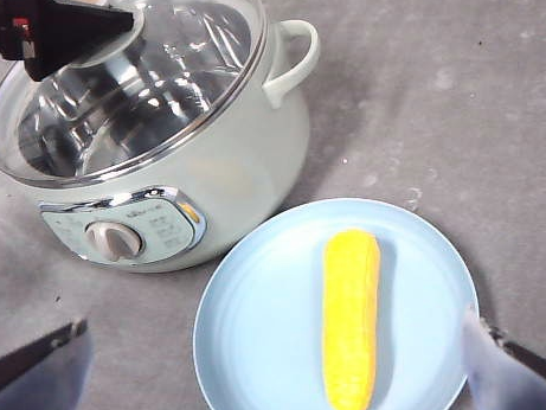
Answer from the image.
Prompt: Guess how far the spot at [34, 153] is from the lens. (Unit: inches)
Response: 17.3 in.

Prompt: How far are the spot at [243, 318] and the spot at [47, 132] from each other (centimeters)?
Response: 23.1 cm.

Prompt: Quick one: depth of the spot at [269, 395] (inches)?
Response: 14.3 in.

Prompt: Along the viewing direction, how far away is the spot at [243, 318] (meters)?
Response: 0.409 m.

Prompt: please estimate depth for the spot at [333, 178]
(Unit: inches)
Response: 18.7 in.

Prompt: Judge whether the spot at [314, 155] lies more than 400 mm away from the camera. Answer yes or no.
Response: Yes.

